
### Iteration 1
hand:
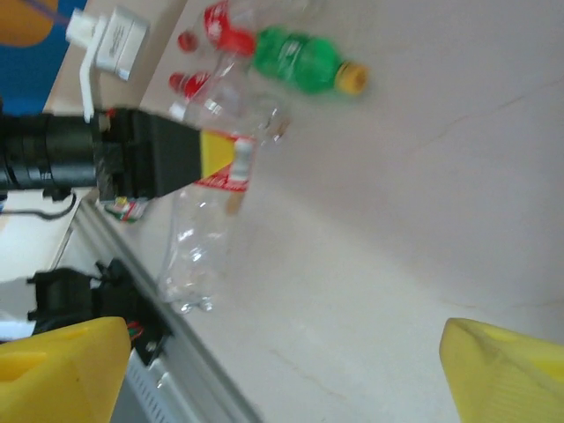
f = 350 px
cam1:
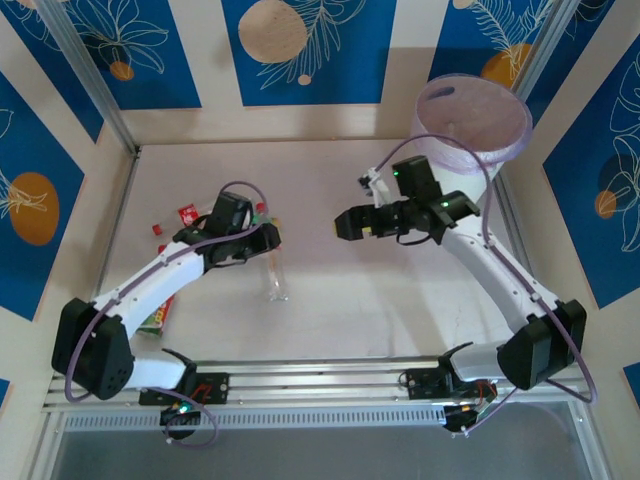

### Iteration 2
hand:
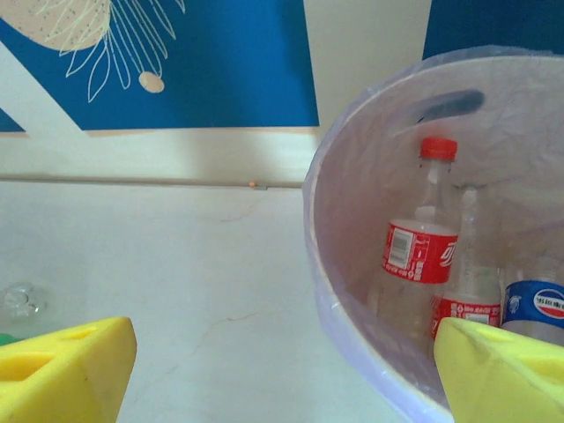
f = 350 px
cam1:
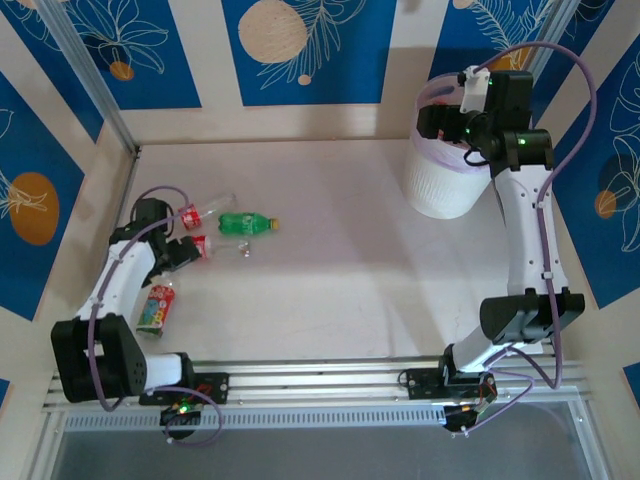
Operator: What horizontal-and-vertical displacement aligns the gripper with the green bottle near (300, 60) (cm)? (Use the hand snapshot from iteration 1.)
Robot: 1.6cm right and 5.1cm up, then it's aligned.
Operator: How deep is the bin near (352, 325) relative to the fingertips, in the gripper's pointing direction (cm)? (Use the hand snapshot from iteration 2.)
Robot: 6.3cm in the pointing direction.
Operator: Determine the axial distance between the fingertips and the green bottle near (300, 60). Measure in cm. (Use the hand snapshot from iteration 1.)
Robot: Estimated 32.7cm.
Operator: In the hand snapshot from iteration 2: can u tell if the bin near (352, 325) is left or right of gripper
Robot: Hmm, right.
